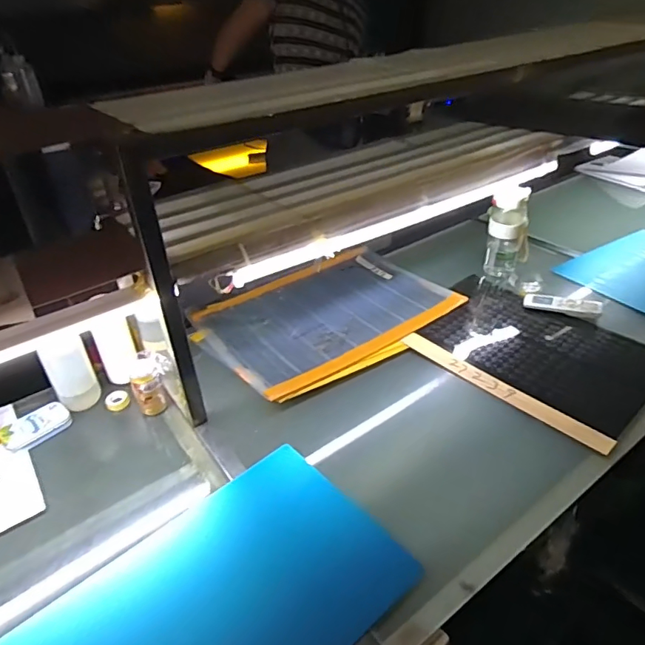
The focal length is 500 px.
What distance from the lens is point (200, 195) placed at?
104.6 cm

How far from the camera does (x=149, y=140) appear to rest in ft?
2.231

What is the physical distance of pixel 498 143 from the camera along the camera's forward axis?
128.1cm

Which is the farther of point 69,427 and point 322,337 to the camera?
point 322,337

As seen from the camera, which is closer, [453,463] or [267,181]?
[453,463]

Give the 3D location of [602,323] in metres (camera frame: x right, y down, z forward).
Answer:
(0.647, 0.003, 1.158)

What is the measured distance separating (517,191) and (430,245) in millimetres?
314

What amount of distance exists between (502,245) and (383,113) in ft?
4.901

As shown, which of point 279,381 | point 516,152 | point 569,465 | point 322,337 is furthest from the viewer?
point 516,152

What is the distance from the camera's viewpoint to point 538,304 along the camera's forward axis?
1.211m

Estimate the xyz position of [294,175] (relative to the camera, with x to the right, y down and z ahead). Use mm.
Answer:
(-65, -338, 1151)

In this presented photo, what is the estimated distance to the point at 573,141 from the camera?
1.353m

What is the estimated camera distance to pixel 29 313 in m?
0.720

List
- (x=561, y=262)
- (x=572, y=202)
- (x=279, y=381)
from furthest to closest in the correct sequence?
(x=572, y=202)
(x=561, y=262)
(x=279, y=381)

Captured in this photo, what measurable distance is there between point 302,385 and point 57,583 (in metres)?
0.631

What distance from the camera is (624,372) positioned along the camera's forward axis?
3.312 ft

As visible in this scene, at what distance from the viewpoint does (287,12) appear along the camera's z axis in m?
1.777

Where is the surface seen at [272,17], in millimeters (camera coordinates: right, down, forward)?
(-176, -1077, 1768)

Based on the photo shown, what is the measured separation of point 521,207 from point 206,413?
0.905 m

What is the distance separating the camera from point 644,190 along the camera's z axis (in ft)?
6.319

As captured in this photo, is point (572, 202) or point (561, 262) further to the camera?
point (572, 202)

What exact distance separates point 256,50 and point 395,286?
113.0cm

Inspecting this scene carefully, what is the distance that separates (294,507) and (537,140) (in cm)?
107.8
